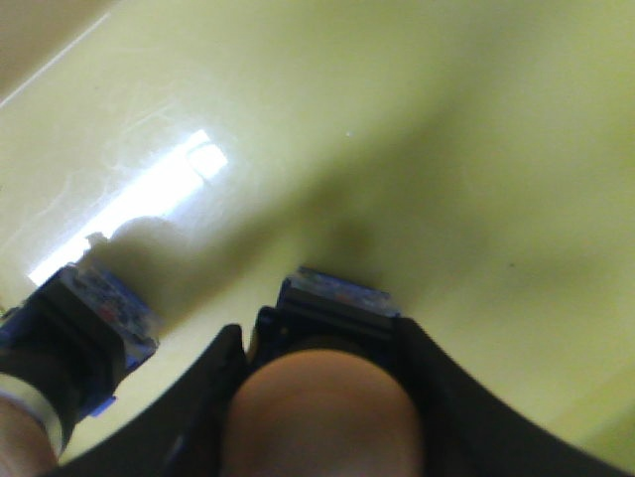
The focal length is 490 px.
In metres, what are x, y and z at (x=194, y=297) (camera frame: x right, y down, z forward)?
(-0.040, 0.024, 0.165)

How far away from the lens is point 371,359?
120 millimetres

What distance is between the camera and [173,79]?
15.0cm

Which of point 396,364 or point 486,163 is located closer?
point 396,364

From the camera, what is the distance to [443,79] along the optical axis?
0.507 feet

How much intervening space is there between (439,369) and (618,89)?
123 millimetres

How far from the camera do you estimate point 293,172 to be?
158 millimetres

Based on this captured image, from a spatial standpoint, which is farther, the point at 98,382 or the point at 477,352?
the point at 477,352

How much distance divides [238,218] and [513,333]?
0.342ft

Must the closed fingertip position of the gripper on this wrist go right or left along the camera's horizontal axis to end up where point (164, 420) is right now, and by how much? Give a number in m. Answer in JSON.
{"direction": "left", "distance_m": 0.026}

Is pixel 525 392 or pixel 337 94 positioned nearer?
pixel 337 94

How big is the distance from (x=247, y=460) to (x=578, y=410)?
14.7 cm

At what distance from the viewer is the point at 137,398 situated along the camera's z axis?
17.1 centimetres

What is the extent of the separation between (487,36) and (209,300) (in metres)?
0.12

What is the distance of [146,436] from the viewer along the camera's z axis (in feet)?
0.23

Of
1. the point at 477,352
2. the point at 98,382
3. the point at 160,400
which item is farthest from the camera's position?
the point at 477,352

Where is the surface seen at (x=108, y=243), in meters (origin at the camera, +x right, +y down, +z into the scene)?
(-0.067, 0.005, 0.159)

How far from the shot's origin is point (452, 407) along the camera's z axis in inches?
3.01

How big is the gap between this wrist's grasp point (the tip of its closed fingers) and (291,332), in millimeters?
12

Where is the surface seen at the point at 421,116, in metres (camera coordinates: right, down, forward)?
(0.034, -0.035, 0.156)

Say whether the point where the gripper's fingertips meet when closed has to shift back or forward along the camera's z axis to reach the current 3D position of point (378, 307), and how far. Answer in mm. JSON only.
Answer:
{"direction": "forward", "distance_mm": 32}

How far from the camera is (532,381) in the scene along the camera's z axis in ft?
0.58

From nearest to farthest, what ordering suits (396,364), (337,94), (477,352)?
1. (396,364)
2. (337,94)
3. (477,352)

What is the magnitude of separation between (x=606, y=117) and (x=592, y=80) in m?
0.01

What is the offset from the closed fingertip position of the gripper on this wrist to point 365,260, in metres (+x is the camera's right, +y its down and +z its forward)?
(0.014, -0.021, 0.048)

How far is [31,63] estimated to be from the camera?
143mm

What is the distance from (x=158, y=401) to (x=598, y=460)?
6.5 cm
